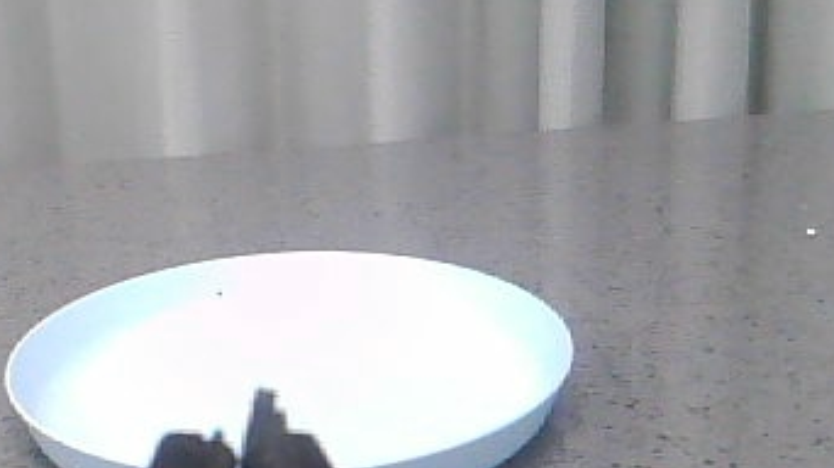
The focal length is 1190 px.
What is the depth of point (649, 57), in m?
0.767
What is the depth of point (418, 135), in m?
0.756
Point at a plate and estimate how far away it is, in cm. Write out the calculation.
Location: (423, 366)
Edges: (8, 366), (559, 388)
Size in the image = √((559 - 8)² + (388 - 366)²) = 551 px
Real size ≈ 17.5 cm
Distance = focal length · real size / size in the image = 1190 · 17.5 / 551 = 37.8 cm
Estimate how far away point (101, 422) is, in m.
0.388
